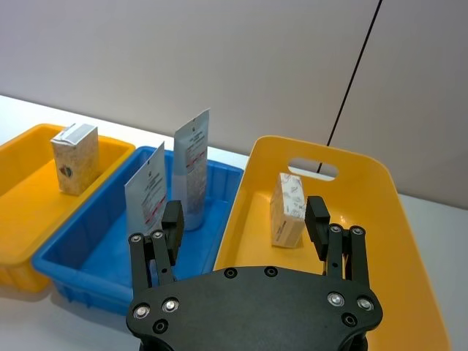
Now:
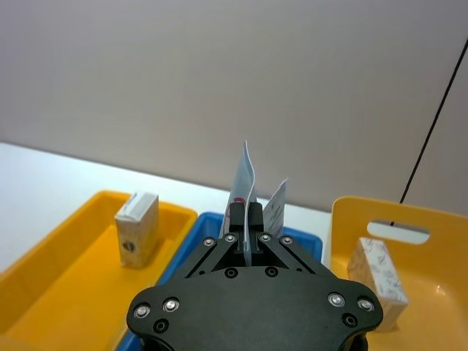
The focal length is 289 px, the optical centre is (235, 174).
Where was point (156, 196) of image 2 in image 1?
[94, 127]
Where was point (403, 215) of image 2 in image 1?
[316, 153]
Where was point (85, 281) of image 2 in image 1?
[24, 204]
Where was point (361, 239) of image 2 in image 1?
[281, 174]
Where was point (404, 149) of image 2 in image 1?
[327, 100]
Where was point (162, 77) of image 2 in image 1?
[106, 17]
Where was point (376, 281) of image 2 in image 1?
[285, 204]
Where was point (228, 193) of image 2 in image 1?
[172, 139]
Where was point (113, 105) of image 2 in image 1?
[56, 43]
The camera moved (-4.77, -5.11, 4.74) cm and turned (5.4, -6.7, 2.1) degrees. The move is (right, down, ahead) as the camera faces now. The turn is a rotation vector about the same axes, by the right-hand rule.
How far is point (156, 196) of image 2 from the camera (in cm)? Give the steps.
Match in image 1: (94, 127)
Lens distortion: small
With the camera's turn undone = (94, 127) rotated by (-5.4, 6.7, -2.1) degrees = (134, 160)
Shift in y = 160 − 196 = -36 px
Pixels from centre = 160 − 174 = -14 px
Depth = (focal length × move down − pixels from centre × move ahead) / shift = (289 × (-5.11) − (-14) × 4.74) / (-36) = (-1476.79 − (-66.36)) / (-36) = -1410.43 / (-36) = 39.2 cm
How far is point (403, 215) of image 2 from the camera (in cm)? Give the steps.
Match in image 1: (316, 153)
Lens distortion: small
With the camera's turn undone = (316, 153) rotated by (-5.4, 6.7, -2.1) degrees = (353, 176)
Shift in x = 353 − 403 = -50 px
Pixels from centre = 353 − 235 = 118 px
Depth = (focal length × move right − pixels from centre × move ahead) / shift = (289 × (-4.77) − 118 × 4.74) / (-50) = (-1378.53 − 559.32) / (-50) = -1937.85 / (-50) = 38.8 cm
